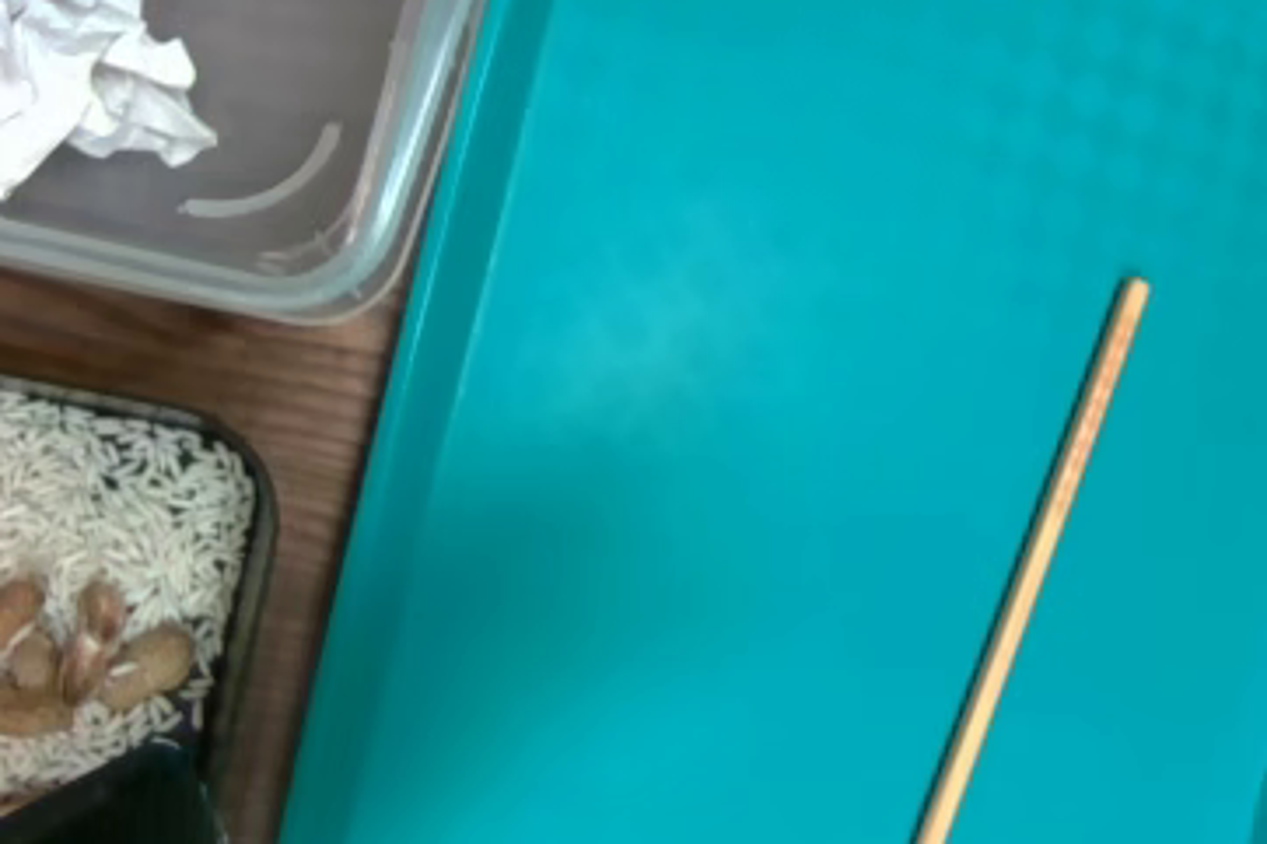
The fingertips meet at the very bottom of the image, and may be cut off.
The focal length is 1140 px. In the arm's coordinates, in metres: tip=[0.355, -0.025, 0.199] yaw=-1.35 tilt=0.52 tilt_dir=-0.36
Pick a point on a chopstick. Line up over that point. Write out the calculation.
Chopstick: pixel (1065, 478)
Where the gripper would land: (510, 513)
Offset right in the picture ≈ 0.159 m
Offset up in the picture ≈ 0.006 m
Picture right, in the arm's axes = (cos(yaw), sin(yaw)) = (cos(-1.35), sin(-1.35)) = (0.219, -0.976)
Picture up, in the arm's axes = (-sin(yaw), cos(yaw)) = (0.976, 0.219)
Move = offset right × picture right + offset up × picture up = 0.159 × (0.219, -0.976) + 0.006 × (0.976, 0.219) = (0.041, -0.154) m
New position = tip + move = (0.355, -0.025) + (0.041, -0.154) = (0.396, -0.179) m
Length of the move = √(0.041² + (-0.154)²) = 0.159 m
Lined up before moving (within 0.02 m)? 0.159 ≥ 0.02, so no
